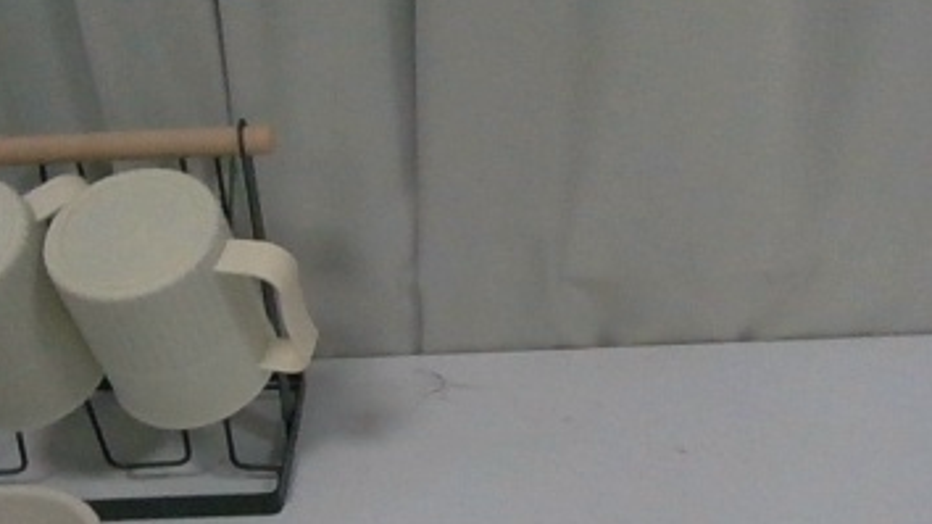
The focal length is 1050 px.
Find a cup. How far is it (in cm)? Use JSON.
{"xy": [159, 285], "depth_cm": 42.2}
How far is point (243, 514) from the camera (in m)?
0.531
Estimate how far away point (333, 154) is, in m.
0.564
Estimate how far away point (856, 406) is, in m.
0.601
